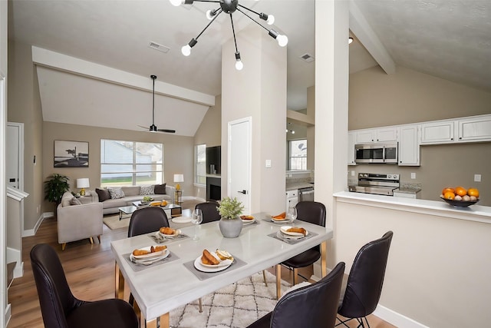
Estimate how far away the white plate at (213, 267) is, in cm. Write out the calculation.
Edge pixels: (193, 262), (229, 266)
Actual size ≈ 20.3 cm
Size in pixels = √((229 − 193)² + (266 − 262)²) = 36 px
Focal length ≈ 220 px
Distance = focal length × actual size / size in pixels = 220 × 20.3 / 36 = 124.1 cm
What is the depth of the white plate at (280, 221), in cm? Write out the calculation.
Edge pixels: (270, 220), (291, 221)
Actual size ≈ 19.9 cm
Size in pixels = √((291 − 270)² + (221 − 220)²) = 21 px
Distance = focal length × actual size / size in pixels = 220 × 19.9 / 21 = 208.5 cm
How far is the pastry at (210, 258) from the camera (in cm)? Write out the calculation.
Edge pixels: (203, 250), (218, 264)
Actual size ≈ 11.9 cm
Size in pixels = √((218 − 203)² + (264 − 250)²) = 21 px
Distance = focal length × actual size / size in pixels = 220 × 11.9 / 21 = 124.7 cm
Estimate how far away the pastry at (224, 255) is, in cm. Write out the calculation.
Edge pixels: (215, 253), (233, 257)
Actual size ≈ 10.8 cm
Size in pixels = √((233 − 215)² + (257 − 253)²) = 18 px
Distance = focal length × actual size / size in pixels = 220 × 10.8 / 18 = 132.0 cm
